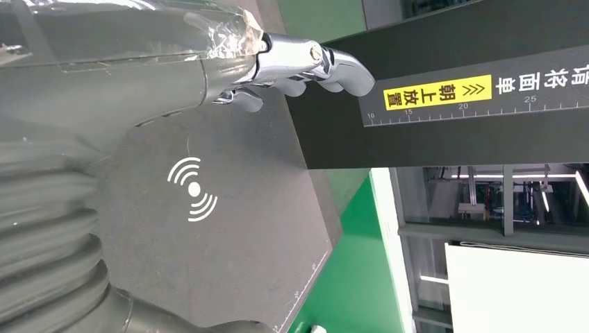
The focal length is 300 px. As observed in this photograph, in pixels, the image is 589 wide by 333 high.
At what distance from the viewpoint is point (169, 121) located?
0.738 ft

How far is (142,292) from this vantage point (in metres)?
0.202
